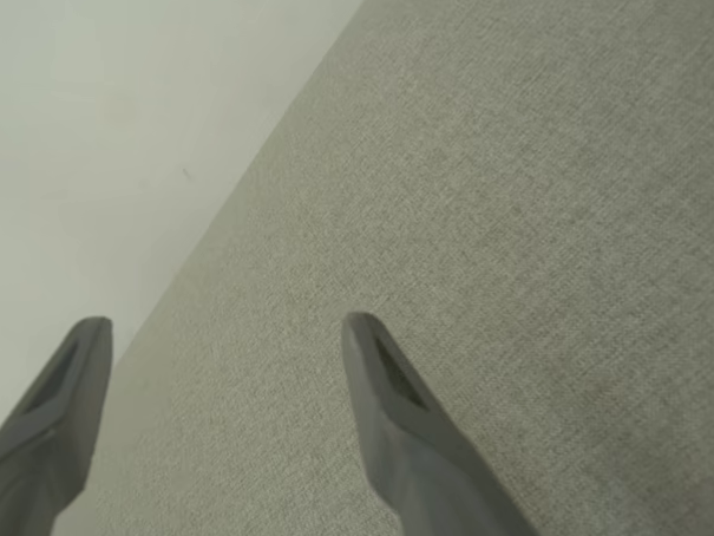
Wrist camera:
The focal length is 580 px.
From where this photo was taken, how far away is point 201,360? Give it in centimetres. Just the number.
33.4

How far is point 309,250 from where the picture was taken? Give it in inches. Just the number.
11.5

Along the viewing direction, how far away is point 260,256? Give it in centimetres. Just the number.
33.2

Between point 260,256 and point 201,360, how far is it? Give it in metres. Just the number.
0.073

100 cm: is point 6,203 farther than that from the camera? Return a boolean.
False

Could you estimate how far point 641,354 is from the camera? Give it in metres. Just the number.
0.158

